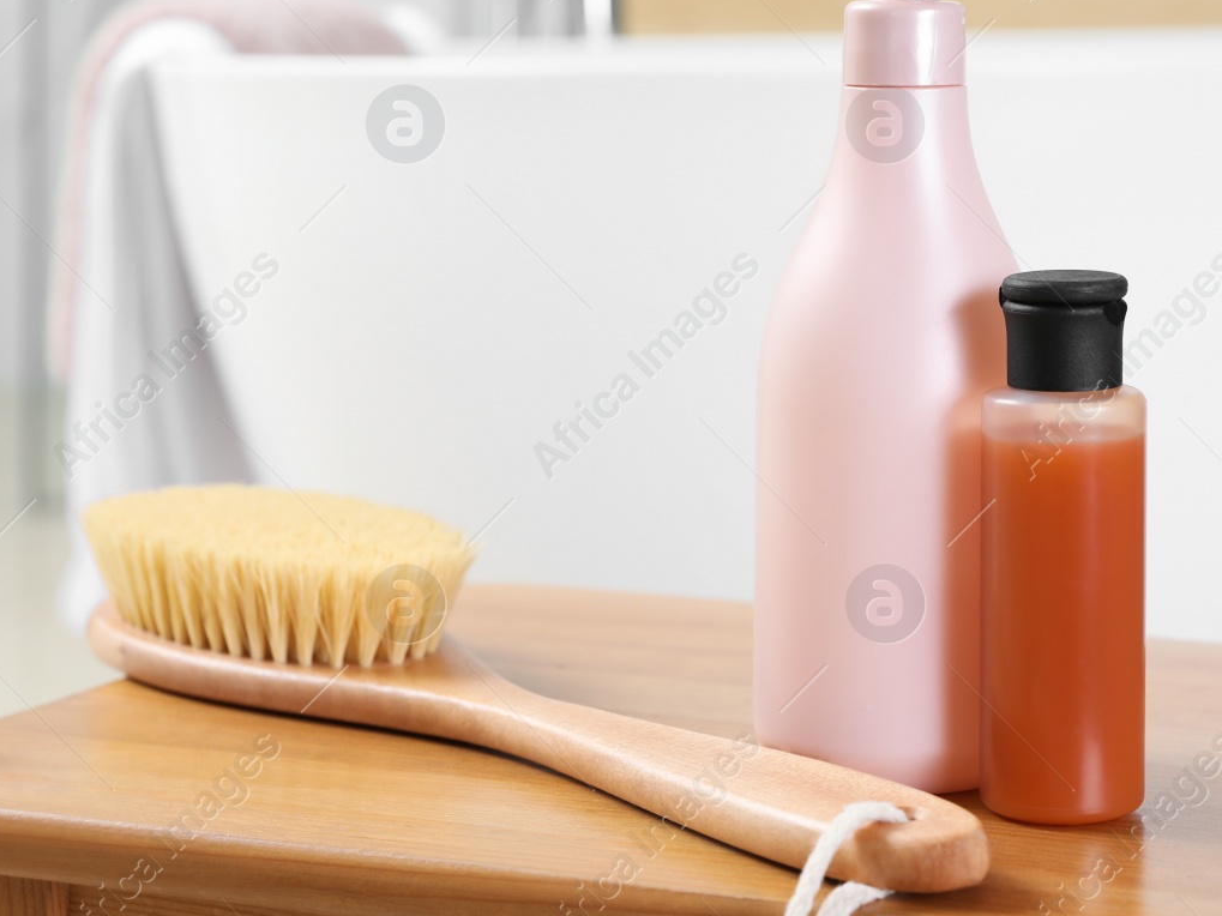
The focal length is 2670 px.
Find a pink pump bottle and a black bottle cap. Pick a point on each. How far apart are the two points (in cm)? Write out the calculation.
Pink pump bottle: at (885, 401), depth ≈ 62.5 cm
Black bottle cap: at (1065, 330), depth ≈ 60.2 cm
Difference in the image plane ≈ 4.2 cm
Depth difference = 62.5 - 60.2 = 2.3 cm
Distance = √(difference in the image plane² + depth difference²) = √(4.2² + 2.3²) = 4.8 cm
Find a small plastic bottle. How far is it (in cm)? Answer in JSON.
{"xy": [1061, 558], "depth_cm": 60.8}
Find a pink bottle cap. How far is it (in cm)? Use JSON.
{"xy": [898, 4], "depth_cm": 62.9}
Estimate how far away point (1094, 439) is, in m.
0.609
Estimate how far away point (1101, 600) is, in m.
0.610
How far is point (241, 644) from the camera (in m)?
0.728
